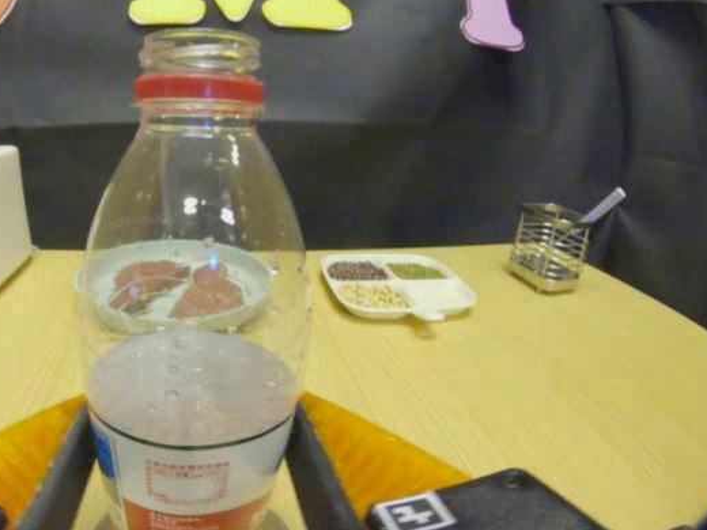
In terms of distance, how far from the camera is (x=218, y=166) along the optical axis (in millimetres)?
95

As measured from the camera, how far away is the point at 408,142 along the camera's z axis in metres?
0.702

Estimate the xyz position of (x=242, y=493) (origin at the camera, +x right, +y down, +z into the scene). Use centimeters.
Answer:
(-2.6, 7.8, 11.3)

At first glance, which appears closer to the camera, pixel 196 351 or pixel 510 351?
pixel 196 351

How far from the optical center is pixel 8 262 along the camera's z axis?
0.345 metres

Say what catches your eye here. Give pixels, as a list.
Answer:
- metal mesh holder (548, 246)
- clear glass bottle (189, 271)

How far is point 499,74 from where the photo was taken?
0.748 metres

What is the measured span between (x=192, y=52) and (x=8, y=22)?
60.8 cm

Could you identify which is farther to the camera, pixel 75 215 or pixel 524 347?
pixel 75 215

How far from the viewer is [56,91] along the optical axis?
45.2cm

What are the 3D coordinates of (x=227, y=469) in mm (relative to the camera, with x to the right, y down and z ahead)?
(-28, 64, 105)

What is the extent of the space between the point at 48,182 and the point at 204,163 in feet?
1.780

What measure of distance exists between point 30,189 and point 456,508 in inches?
24.51

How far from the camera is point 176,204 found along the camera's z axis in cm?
9.1

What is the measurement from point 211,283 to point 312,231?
581 mm

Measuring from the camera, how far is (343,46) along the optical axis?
2.002 feet

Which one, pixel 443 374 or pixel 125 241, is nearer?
pixel 125 241

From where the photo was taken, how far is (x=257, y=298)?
101 mm
